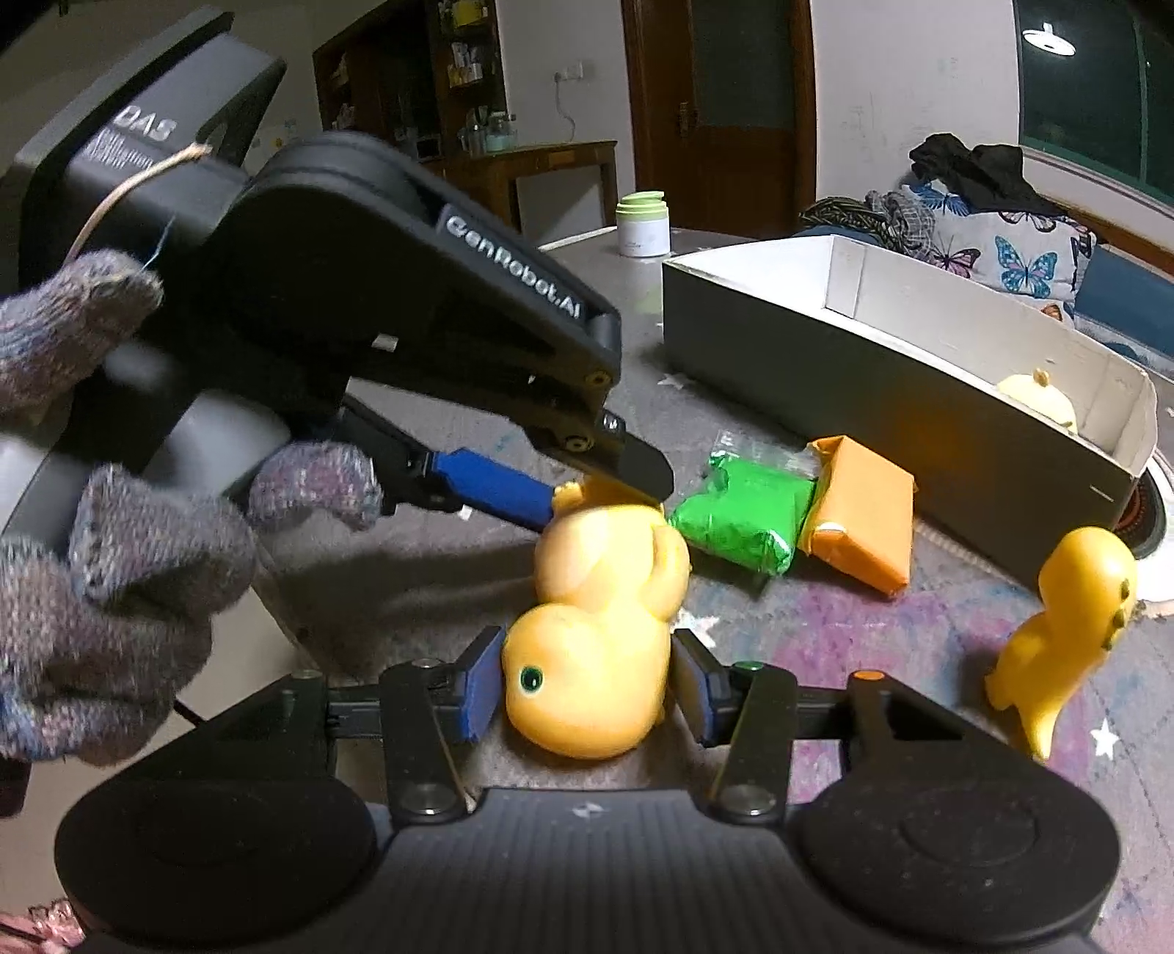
A crop window starts centred on the image; to move it farther from the box seen at <874, 346>, should it slide right or left? Left.
Suppose the yellow rubber duck seen at <585, 660> and the green packet seen at <748, 514> were shifted, keeping their distances from the camera, so it looked straight through both. Which would be at the back, the green packet seen at <748, 514> or the yellow rubber duck seen at <585, 660>? The green packet.
Is the horizontal gap from the box seen at <874, 346> to the left edge bigger than half the image width? Yes.
